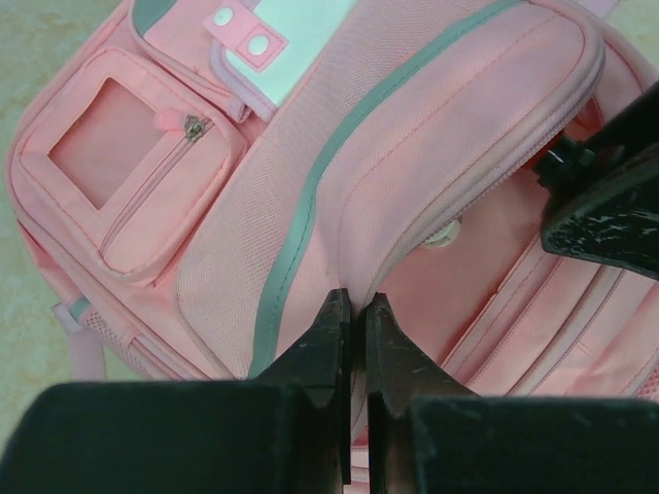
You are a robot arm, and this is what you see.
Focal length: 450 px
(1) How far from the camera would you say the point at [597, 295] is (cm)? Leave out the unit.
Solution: 19.0
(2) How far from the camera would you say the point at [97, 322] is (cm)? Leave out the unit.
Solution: 29.9
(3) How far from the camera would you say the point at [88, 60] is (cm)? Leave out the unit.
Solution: 32.7
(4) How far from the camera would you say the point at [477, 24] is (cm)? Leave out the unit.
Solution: 15.6
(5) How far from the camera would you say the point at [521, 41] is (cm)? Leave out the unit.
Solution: 14.5
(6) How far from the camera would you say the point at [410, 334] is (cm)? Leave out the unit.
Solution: 21.2
